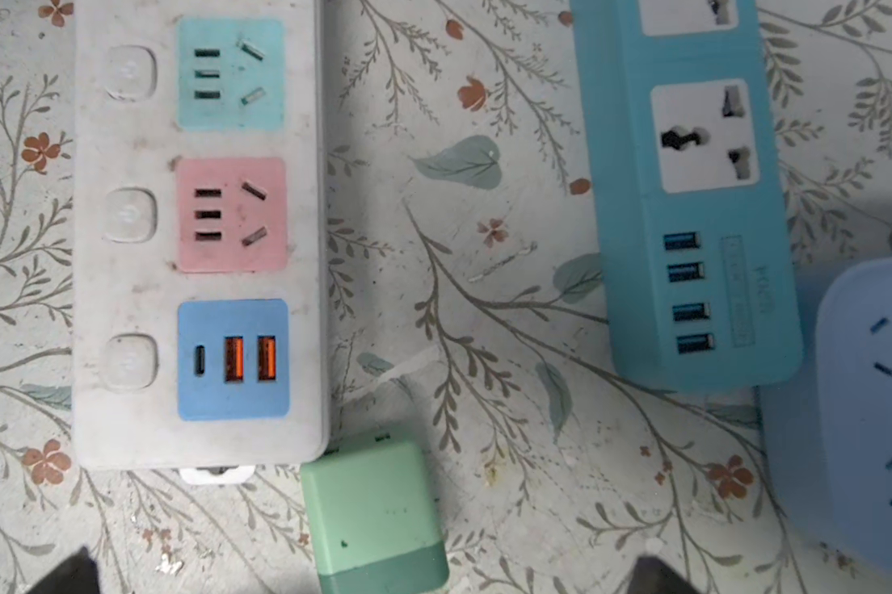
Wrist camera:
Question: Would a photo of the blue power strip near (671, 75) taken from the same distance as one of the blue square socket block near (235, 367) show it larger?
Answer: yes

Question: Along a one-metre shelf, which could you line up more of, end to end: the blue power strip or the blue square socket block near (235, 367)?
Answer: the blue square socket block

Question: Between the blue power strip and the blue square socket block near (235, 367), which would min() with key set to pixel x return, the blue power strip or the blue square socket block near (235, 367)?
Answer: the blue square socket block

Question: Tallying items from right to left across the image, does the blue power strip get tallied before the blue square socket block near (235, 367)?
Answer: yes

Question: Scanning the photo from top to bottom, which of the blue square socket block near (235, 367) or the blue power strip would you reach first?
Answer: the blue power strip

